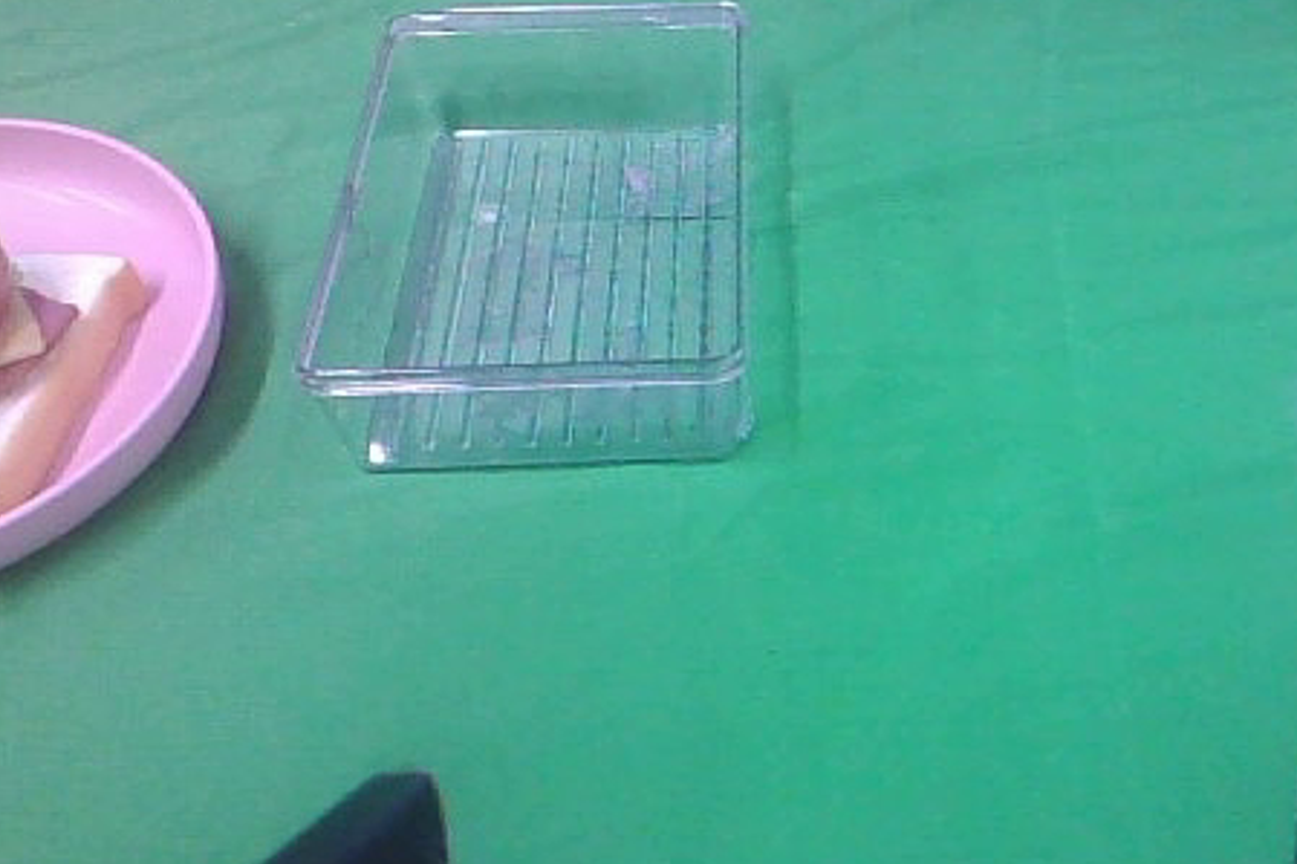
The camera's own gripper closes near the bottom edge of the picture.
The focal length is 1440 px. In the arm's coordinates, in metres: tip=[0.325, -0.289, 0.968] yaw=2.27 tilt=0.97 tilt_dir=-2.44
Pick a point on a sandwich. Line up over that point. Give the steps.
Sandwich: pixel (4, 374)
Going straight down, the gripper lands: below the picture
Offset right in the picture ≈ -0.253 m
Offset up in the picture ≈ 0.240 m
Picture right, in the arm's axes = (cos(yaw), sin(yaw)) = (cos(2.27), sin(2.27)) = (-0.644, 0.765)
Picture up, in the arm's axes = (-sin(yaw), cos(yaw)) = (-0.765, -0.644)
Move = offset right * picture right + offset up * picture up = -0.253 * (-0.644, 0.765) + 0.240 * (-0.765, -0.644) = (-0.021, -0.348) m
Target = tip + move = (0.325, -0.289) + (-0.021, -0.348) = (0.304, -0.637) m
Distance to move = sqrt((-0.021)^2 + (-0.348)^2) = 0.349 m
Lined up already (within 0.02 m)? 0.349 >= 0.02, so no
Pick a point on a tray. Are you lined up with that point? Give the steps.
Tray: pixel (544, 232)
Going straight down, the gripper lands: below the picture
Offset right in the picture ≈ -0.106 m
Offset up in the picture ≈ 0.336 m
Picture right, in the arm's axes = (cos(yaw), sin(yaw)) = (cos(2.27), sin(2.27)) = (-0.644, 0.765)
Picture up, in the arm's axes = (-sin(yaw), cos(yaw)) = (-0.765, -0.644)
Move = offset right * picture right + offset up * picture up = -0.106 * (-0.644, 0.765) + 0.336 * (-0.765, -0.644) = (-0.189, -0.297) m
Target = tip + move = (0.325, -0.289) + (-0.189, -0.297) = (0.136, -0.586) m
Distance to move = sqrt((-0.189)^2 + (-0.297)^2) = 0.352 m
Lined up (within 0.02 m)? 0.352 >= 0.02, so no
